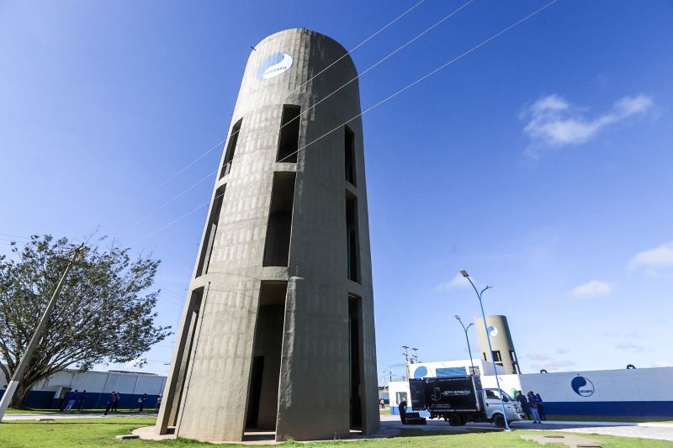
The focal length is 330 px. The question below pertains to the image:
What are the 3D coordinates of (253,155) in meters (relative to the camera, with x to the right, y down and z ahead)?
(-5.19, -4.32, 20.73)

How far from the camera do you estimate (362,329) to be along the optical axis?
19016mm

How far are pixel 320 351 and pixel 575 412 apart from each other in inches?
1035

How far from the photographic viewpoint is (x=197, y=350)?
51.9 feet

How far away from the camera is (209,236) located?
21.7m

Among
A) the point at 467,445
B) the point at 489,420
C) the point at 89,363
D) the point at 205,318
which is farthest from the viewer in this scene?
the point at 89,363

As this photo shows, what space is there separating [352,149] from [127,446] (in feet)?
68.6

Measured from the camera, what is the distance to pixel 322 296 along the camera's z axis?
1694 centimetres

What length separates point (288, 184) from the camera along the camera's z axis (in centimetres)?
2097

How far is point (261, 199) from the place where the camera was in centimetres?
1884

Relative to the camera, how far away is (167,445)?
39.1 feet

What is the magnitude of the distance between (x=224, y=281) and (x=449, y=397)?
53.9ft

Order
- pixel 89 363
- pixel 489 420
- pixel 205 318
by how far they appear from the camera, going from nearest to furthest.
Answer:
pixel 205 318
pixel 489 420
pixel 89 363

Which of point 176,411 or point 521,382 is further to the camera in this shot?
point 521,382

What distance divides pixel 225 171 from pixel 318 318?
43.4 feet

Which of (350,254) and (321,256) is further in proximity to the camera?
(350,254)

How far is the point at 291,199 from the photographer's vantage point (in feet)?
74.4

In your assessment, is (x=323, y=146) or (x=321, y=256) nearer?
(x=321, y=256)

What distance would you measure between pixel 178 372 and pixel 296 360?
23.4 ft

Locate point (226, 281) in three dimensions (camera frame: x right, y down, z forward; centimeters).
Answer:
(-560, 296, 1689)

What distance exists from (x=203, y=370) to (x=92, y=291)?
19447 millimetres

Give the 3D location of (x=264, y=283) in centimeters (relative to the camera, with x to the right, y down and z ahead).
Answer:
(-366, 304, 1684)

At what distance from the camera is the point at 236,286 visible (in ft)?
54.2
